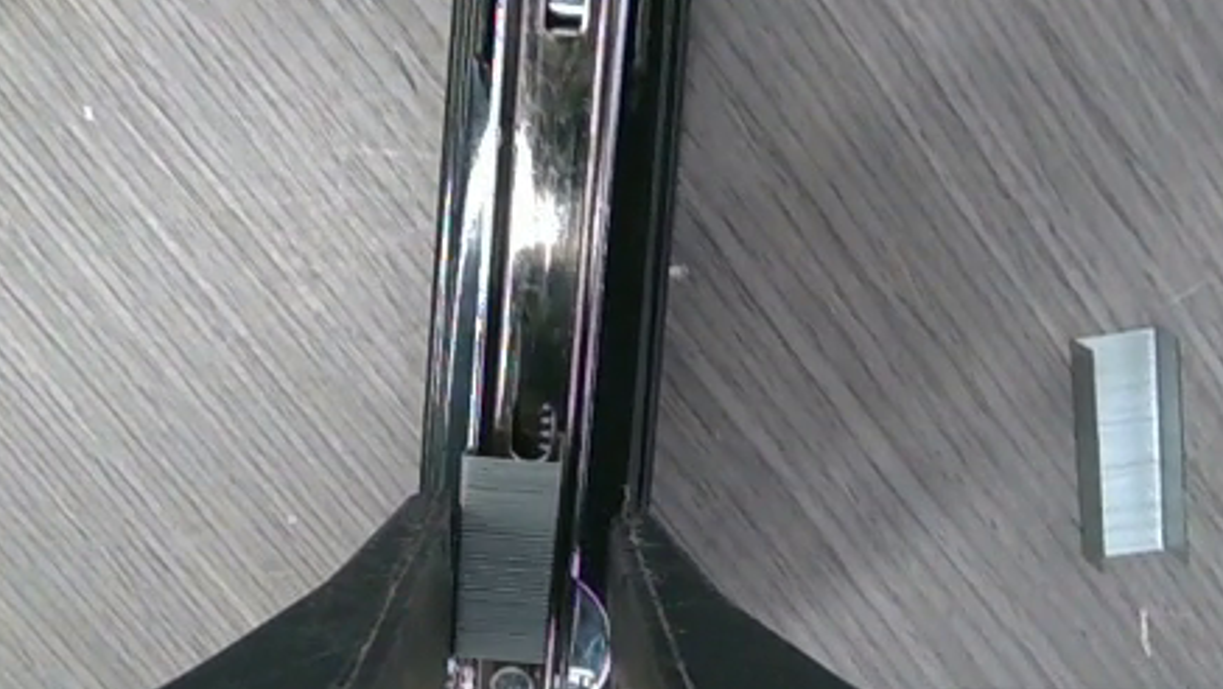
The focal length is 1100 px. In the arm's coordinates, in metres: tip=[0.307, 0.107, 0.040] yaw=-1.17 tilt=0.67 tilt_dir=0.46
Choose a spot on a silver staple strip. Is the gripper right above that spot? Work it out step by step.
Silver staple strip: pixel (502, 561)
Spot straight below the gripper: (526, 526)
Offset right in the image ≈ -0.003 m
Offset up in the image ≈ -0.004 m
Image right, in the arm's axes = (cos(yaw), sin(yaw)) = (cos(-1.17), sin(-1.17)) = (0.390, -0.921)
Image up, in the arm's axes = (-sin(yaw), cos(yaw)) = (0.921, 0.390)
Move = offset right * image right + offset up * image up = -0.003 * (0.390, -0.921) + (-0.004) * (0.921, 0.390) = (-0.005, 0.001) m
New position = tip + move = (0.307, 0.107) + (-0.005, 0.001) = (0.302, 0.108) m
Distance to move = sqrt((-0.005)^2 + 0.001^2) = 0.005 m
Lined up (within 0.02 m)? 0.005 < 0.02, so yes
